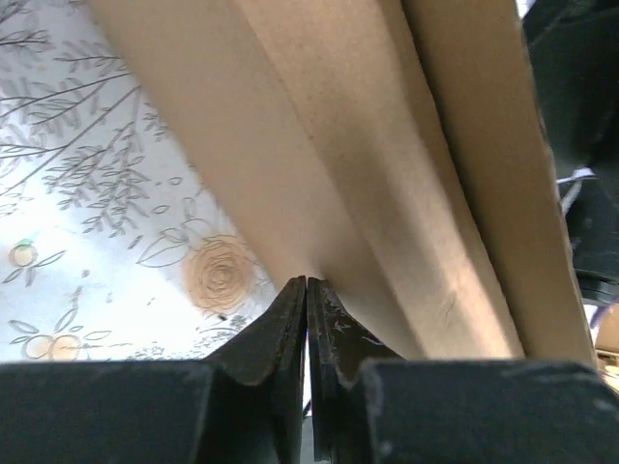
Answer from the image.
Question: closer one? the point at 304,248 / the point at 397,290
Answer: the point at 397,290

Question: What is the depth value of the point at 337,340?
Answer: Its depth is about 87 millimeters.

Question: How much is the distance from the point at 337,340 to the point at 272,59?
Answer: Best guess: 57 millimeters.

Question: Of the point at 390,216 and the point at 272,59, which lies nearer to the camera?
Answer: The point at 272,59.

